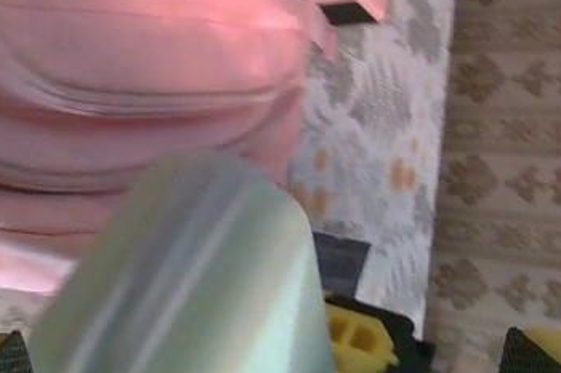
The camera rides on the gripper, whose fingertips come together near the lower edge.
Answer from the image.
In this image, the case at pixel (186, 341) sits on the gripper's left.
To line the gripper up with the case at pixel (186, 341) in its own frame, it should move 0.6 in left and 0.9 in down.
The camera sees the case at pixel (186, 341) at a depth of 5.1 in.
